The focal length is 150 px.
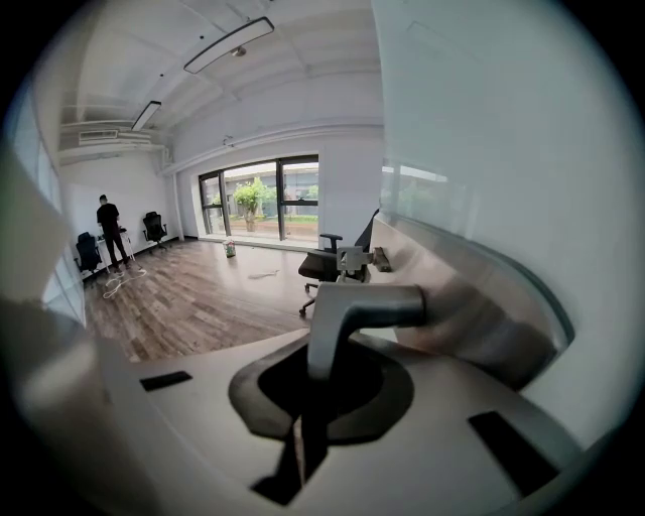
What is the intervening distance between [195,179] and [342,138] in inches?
163.86

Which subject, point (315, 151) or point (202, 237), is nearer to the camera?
point (315, 151)

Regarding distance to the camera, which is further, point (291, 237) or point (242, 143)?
point (291, 237)

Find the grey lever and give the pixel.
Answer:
(356, 308)

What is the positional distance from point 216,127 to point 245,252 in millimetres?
2971

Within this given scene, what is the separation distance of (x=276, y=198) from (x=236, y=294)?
2210mm

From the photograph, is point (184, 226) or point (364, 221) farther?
point (184, 226)

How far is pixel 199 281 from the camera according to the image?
6.173ft

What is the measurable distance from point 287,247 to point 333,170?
173.0 centimetres

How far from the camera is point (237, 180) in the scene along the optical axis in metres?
3.239

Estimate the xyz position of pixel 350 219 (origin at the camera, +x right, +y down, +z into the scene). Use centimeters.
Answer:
(48.9, -58.4, 253.5)

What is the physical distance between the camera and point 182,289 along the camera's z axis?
1670 mm

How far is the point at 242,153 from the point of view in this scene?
9.013 feet

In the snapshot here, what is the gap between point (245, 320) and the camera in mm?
1318

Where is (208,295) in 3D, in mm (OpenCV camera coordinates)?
(-1433, 538, 1618)

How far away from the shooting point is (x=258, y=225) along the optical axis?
11.582 ft

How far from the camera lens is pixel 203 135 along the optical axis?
254.1cm

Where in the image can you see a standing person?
[106, 227]

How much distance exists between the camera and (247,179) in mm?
3157
